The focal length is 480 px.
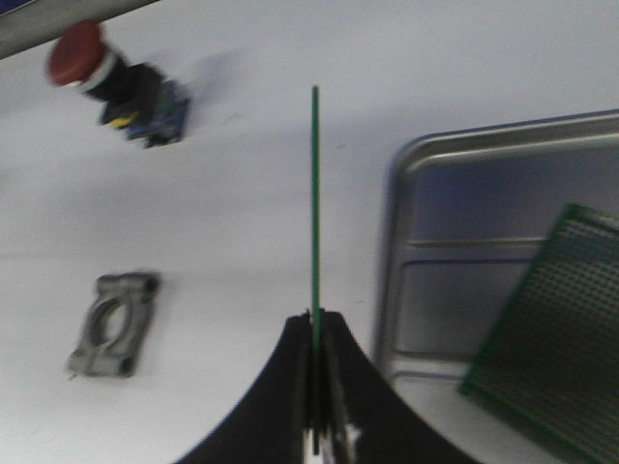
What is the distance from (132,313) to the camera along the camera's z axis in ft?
0.84

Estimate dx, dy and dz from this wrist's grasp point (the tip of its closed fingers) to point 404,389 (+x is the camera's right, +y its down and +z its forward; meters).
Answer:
(0.035, 0.034, 0.070)

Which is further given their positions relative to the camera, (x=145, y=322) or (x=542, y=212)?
(x=145, y=322)

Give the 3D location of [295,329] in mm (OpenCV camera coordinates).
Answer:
(-2, 23, 103)

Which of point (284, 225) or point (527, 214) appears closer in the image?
point (527, 214)

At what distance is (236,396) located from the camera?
0.22 meters

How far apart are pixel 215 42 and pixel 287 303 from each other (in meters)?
0.19

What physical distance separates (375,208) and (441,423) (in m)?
0.10

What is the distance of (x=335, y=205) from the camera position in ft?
0.77

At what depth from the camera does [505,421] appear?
6.60 inches

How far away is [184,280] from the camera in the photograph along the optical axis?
260mm

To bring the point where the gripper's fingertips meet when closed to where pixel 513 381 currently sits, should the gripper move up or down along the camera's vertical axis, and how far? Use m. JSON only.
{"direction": "down", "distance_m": 0.025}

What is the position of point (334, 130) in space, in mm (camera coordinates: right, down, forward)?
(15, -47, 250)

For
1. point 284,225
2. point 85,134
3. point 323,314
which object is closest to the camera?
point 323,314

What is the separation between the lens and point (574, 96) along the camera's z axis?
0.657 feet

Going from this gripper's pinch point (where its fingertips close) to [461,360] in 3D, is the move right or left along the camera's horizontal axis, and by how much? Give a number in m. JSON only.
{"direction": "right", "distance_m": 0.056}

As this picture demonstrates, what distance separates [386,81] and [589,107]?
9.3 cm

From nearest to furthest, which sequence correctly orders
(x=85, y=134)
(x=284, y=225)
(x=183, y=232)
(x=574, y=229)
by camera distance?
(x=574, y=229) → (x=284, y=225) → (x=183, y=232) → (x=85, y=134)

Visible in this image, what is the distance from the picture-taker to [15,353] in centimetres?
30.1

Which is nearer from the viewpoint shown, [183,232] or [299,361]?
[299,361]

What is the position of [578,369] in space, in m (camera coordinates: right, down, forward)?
(0.092, 0.050, 0.163)

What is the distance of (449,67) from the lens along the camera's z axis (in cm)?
23.2

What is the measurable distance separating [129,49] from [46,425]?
26.4 centimetres

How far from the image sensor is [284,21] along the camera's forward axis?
0.30 m

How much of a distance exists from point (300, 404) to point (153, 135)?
0.844ft

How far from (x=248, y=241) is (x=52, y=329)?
0.14 meters

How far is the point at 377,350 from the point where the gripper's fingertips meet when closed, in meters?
0.09
